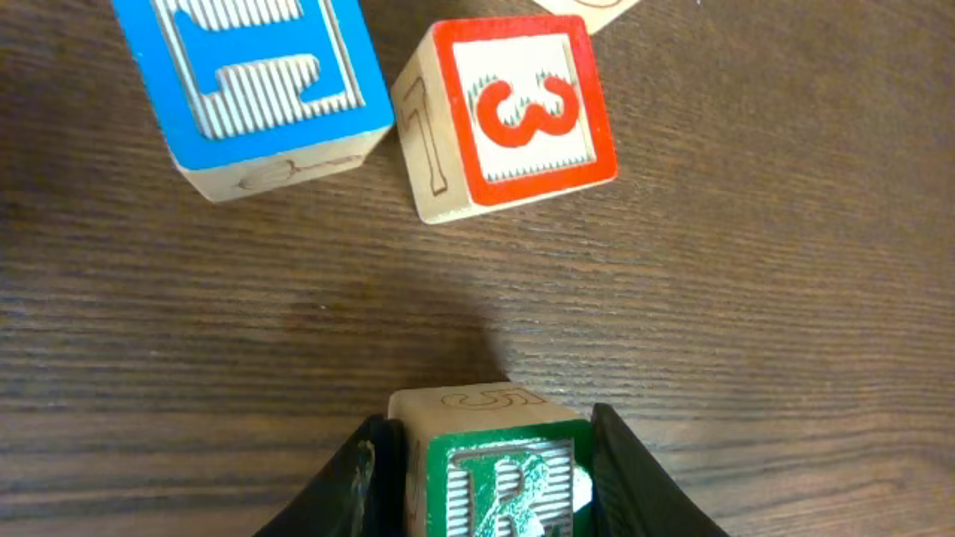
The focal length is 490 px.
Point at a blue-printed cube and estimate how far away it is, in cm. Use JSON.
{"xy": [260, 67], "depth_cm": 6.7}
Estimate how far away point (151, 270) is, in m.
0.088
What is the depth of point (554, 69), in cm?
8.6
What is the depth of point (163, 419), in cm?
8.8
